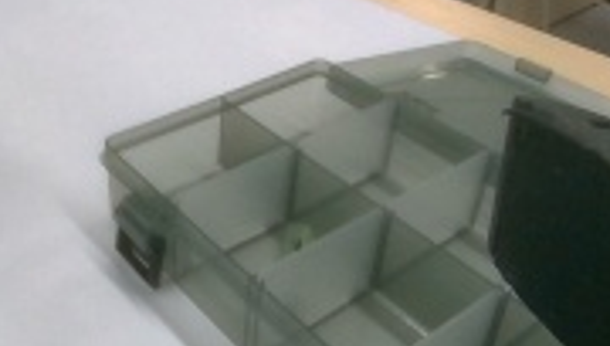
| the box @ x=381, y=235 camera distance (mm) | 292 |
| measured depth of the surface at x=45, y=242 (mm) | 307 |
| range the box @ x=381, y=235 to the surface at x=225, y=5 (mm) | 287 |
| the surface at x=289, y=130 z distance from camera (mm) | 382 |
| the surface at x=174, y=1 to the surface at x=66, y=259 depth separation (mm) | 221 |
| the surface at x=174, y=1 → the surface at x=45, y=242 length (mm) | 264 |
| depth at the surface at x=225, y=5 (mm) | 525 |
| true distance the surface at x=469, y=171 to the surface at x=66, y=259 (mm) | 169 |
